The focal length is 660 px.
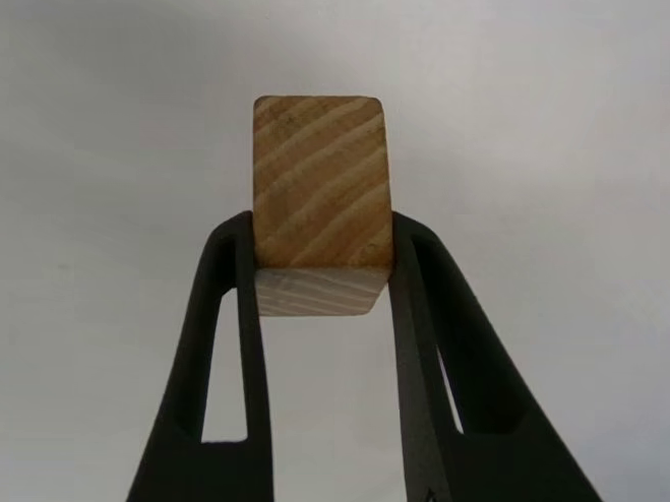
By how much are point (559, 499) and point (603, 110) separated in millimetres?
176

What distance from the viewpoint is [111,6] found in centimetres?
18.0

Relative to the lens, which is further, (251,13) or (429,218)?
(429,218)

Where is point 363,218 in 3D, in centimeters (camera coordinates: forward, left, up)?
(11.4, -0.5, 0.5)

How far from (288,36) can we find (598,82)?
10.1 cm

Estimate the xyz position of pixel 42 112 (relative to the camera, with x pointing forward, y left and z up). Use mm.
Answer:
(187, 87, 41)

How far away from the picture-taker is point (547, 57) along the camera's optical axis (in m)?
0.210

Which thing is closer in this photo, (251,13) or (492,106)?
(251,13)

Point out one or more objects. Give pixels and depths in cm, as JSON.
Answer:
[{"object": "striped wedge", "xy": [319, 179], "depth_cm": 11.4}]

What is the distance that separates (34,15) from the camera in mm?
176

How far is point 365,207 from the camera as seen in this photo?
4.51 inches

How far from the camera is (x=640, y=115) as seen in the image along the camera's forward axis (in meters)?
0.225

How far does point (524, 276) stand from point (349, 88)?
96mm

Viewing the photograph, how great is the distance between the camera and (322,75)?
0.199m

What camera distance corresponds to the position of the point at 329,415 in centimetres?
25.5

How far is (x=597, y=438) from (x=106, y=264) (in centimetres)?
21.4

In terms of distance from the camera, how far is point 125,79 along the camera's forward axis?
0.619ft

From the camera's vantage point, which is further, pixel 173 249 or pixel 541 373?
pixel 541 373
